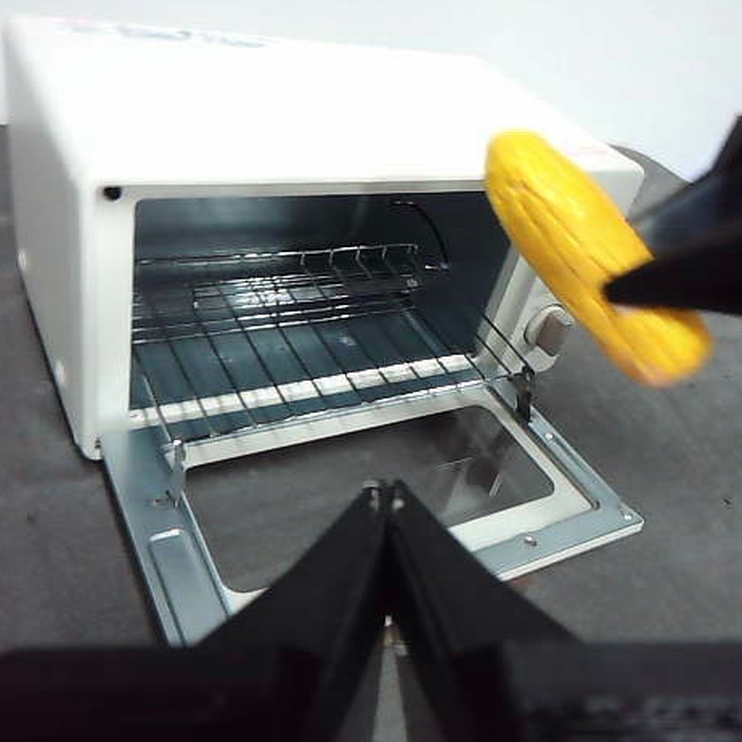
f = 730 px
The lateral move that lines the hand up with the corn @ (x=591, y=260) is 7.9 centimeters to the right.
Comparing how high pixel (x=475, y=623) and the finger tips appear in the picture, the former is lower.
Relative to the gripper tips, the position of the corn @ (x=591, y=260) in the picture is higher.
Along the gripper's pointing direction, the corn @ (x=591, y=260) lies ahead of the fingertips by 17.5 centimeters.
